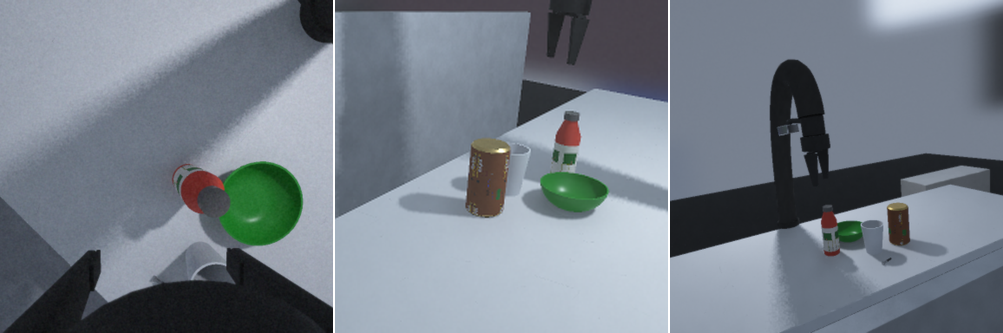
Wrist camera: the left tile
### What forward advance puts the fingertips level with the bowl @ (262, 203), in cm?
Around 23.9 cm

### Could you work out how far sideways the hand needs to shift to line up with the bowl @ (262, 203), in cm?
Right 17.8 cm

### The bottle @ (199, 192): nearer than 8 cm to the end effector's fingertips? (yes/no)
No

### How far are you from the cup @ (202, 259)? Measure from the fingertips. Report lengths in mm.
Around 205 mm

